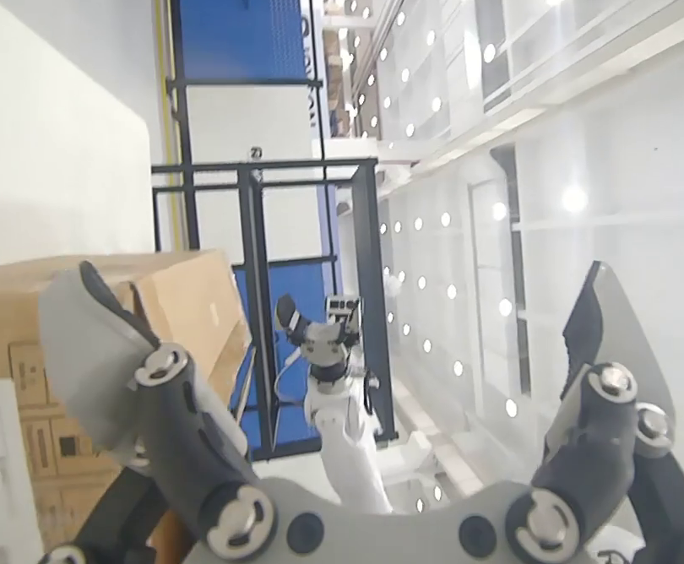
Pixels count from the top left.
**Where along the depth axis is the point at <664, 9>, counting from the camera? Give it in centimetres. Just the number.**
329.1

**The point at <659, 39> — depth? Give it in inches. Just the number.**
136.8

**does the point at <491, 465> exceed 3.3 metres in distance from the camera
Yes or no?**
yes

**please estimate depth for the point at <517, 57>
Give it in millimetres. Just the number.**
4681

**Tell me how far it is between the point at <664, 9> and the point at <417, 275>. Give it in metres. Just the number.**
4.745

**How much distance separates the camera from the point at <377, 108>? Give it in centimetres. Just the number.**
609.8

